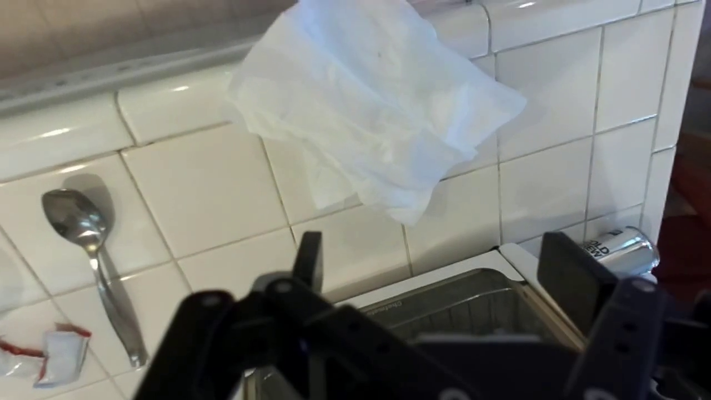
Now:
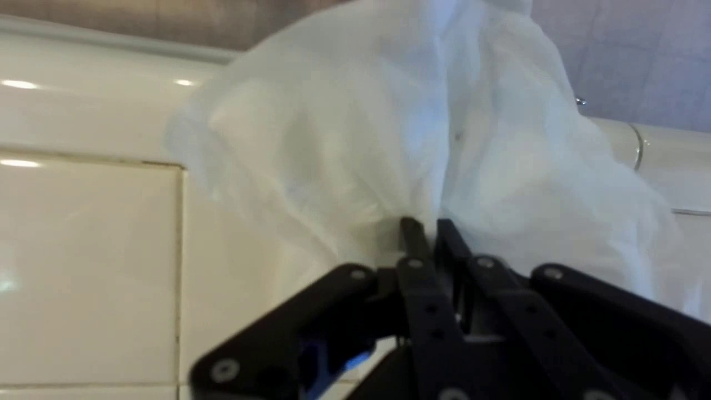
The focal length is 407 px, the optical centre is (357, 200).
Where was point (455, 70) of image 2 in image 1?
[366, 19]
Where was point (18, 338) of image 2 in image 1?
[212, 224]
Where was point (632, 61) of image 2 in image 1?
out of view
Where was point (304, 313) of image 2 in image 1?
on the gripper
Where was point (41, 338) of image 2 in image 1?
[222, 221]
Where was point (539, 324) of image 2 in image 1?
on the gripper
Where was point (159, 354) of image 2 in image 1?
[277, 214]
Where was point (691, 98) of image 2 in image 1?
out of view
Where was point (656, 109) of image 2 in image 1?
out of view
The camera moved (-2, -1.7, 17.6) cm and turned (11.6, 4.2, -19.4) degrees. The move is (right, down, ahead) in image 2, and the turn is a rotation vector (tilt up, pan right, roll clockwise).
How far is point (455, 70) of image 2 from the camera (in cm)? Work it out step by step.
In image 1: (366, 19)
Lens distortion: small
With the camera's turn undone = (366, 19) rotated by (-11.6, -4.2, 19.4) degrees = (379, 117)
Shift in x = 379 - 455 = -76 px
Pixels from centre = 379 - 357 = 22 px
Depth = (focal length · move right - pixels from centre · move ahead) / shift = (407 · (-2) - 22 · 17.6) / (-76) = (-814 - 387.2) / (-76) = -1201.2 / (-76) = 15.8 cm
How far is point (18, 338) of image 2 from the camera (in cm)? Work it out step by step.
In image 1: (212, 224)
Lens distortion: small
With the camera's turn undone = (212, 224) rotated by (-11.6, -4.2, 19.4) degrees = (160, 251)
Shift in x = 160 - 18 = 142 px
Pixels from centre = 160 - 357 = -197 px
Depth = (focal length · move right - pixels from centre · move ahead) / shift = (407 · (-2) - (-197) · 17.6) / 142 = (-814 - (-3467.2)) / 142 = 2653.2 / 142 = 18.7 cm
